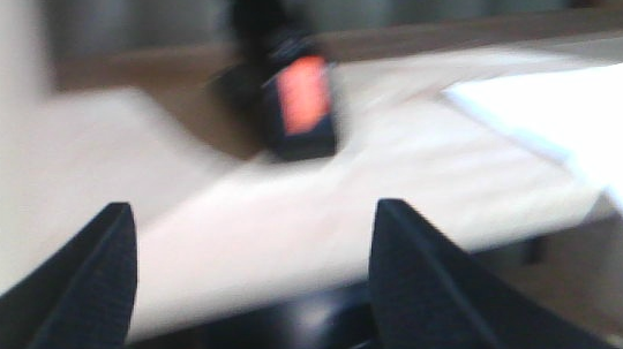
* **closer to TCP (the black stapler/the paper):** The black stapler
